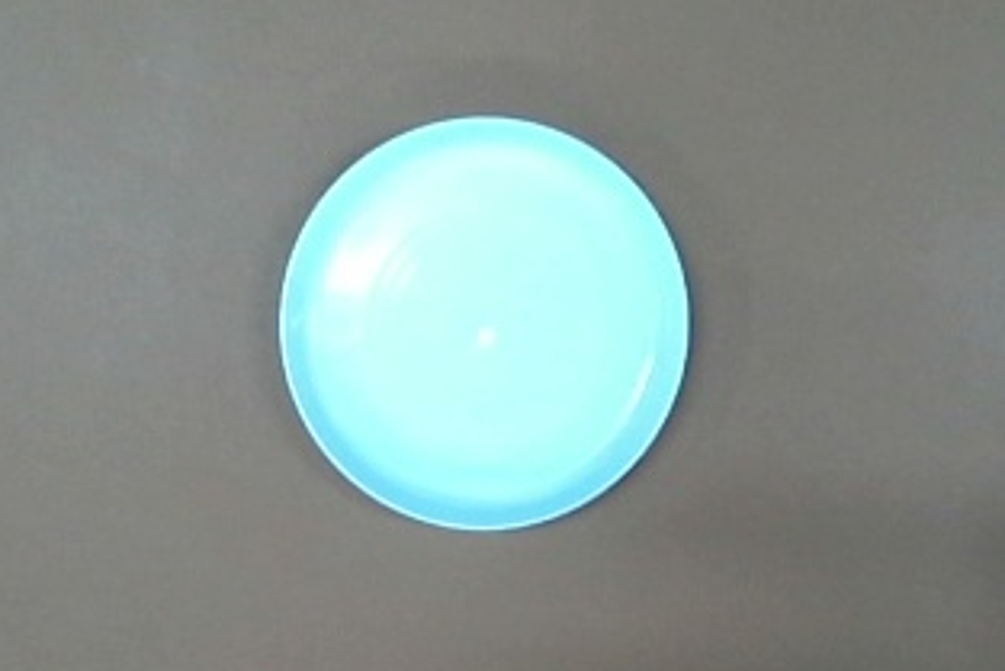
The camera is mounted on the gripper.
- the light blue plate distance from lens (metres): 0.576
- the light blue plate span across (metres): 0.185
